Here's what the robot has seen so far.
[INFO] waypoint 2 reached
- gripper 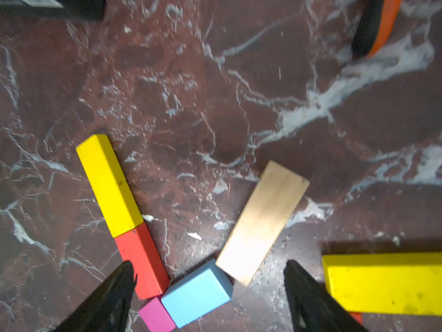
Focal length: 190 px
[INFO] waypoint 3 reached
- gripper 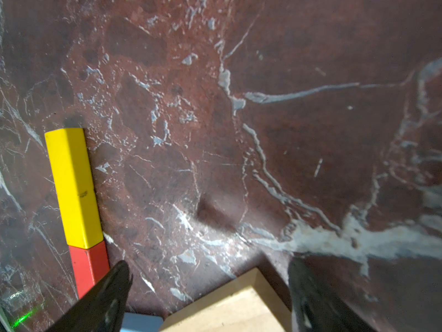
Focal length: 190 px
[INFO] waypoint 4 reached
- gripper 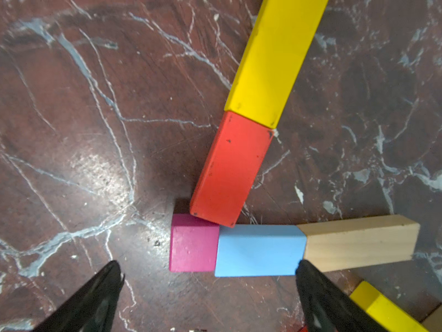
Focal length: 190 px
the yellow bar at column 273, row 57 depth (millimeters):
99
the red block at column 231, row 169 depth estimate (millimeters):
109
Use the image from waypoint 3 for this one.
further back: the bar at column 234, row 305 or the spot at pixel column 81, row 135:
spot at pixel column 81, row 135
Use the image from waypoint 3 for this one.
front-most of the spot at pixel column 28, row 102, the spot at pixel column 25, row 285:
spot at pixel column 28, row 102
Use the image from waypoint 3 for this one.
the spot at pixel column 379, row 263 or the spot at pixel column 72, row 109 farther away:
spot at pixel column 72, row 109
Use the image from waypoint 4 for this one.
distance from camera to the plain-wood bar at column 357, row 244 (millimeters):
141
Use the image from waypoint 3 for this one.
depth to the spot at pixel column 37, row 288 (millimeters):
225
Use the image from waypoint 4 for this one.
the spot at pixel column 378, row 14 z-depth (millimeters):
121
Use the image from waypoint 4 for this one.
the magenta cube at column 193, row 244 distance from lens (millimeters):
115
